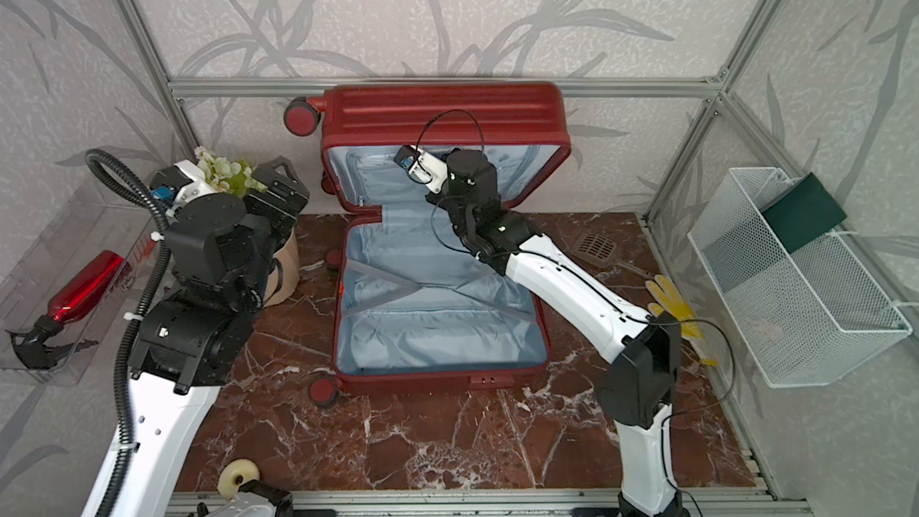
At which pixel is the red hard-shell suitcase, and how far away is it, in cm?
(413, 295), 95.3 cm
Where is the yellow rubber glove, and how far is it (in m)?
(670, 302), 1.054 m
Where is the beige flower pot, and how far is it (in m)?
(283, 273), 0.541 m
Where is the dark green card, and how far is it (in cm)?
(800, 215), 74.4 cm
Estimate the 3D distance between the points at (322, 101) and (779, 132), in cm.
84.9
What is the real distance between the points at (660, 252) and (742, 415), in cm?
44.4
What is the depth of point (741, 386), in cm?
94.4
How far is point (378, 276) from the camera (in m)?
1.01
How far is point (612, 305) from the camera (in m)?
0.53
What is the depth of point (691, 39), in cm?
90.6
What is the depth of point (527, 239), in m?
0.60
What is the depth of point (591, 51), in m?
0.93
